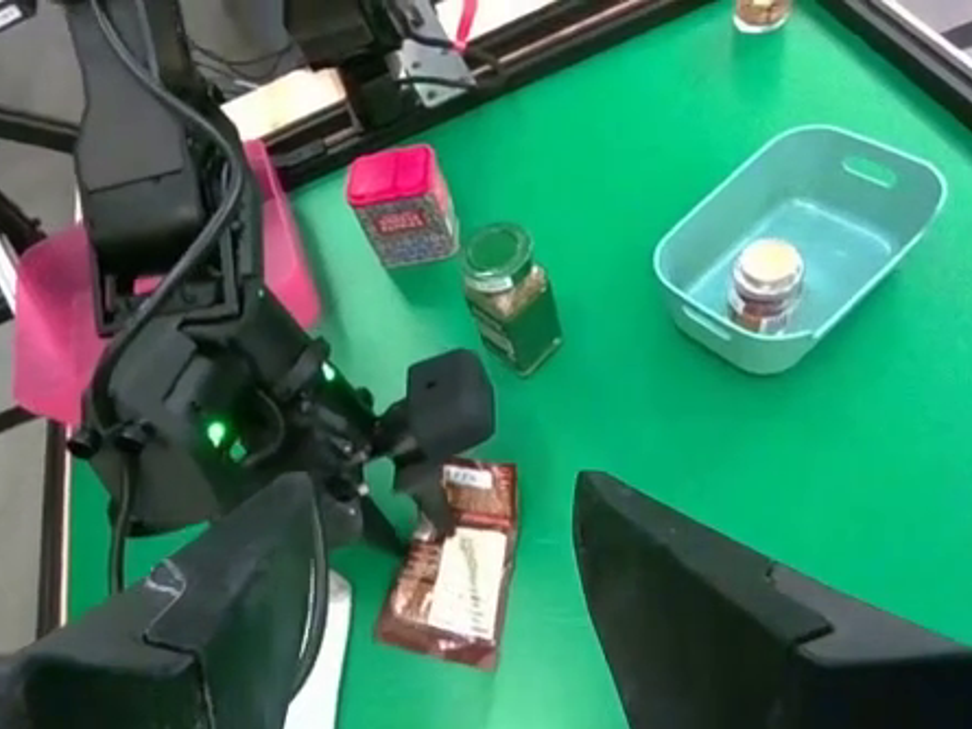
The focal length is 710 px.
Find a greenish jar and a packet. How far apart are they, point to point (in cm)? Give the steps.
Greenish jar: at (510, 295), depth ≈ 42.4 cm
Packet: at (448, 572), depth ≈ 43.2 cm
Difference across the image ≈ 17.1 cm
Depth difference = 43.2 - 42.4 = 0.8 cm
Distance = √(difference across the image² + depth difference²) = √(17.1² + 0.8²) = 17.1 cm
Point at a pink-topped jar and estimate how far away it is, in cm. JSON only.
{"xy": [405, 210], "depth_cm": 53.0}
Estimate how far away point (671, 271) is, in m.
0.455
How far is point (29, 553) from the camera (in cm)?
160.7
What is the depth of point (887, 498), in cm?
38.5
